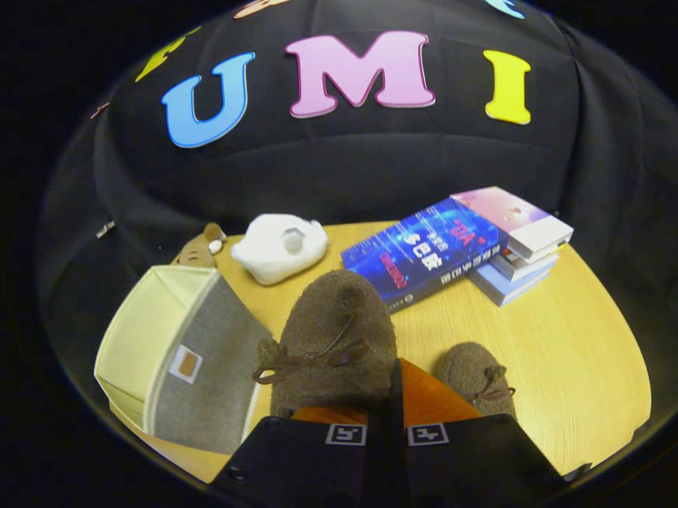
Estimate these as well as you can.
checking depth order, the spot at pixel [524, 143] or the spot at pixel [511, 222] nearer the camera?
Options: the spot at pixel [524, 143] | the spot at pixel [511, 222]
the spot at pixel [511, 222]
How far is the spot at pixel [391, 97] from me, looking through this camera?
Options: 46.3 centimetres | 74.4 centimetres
46.3 centimetres
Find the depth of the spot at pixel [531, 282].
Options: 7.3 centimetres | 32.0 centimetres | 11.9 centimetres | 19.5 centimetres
32.0 centimetres
